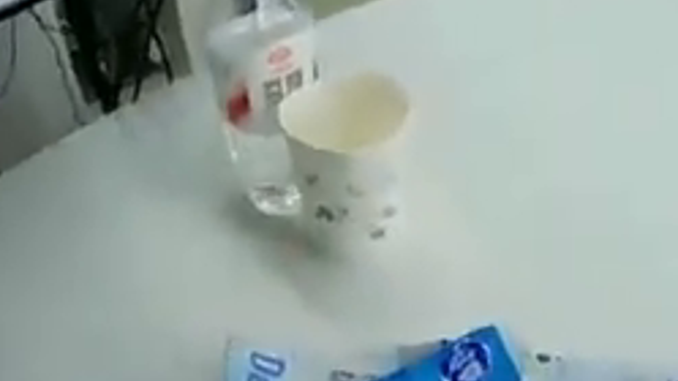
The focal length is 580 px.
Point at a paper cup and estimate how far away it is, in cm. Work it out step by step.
Location: (341, 123)
Edges: (336, 79), (376, 240)
Apparent span = √((376 - 336)² + (240 - 79)²) = 166 px
Real span ≈ 9.0 cm
Depth = focal length · real span / apparent span = 580 · 9.0 / 166 = 31.4 cm
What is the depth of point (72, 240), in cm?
34.3
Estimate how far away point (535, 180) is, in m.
0.358
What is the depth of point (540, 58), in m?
0.492
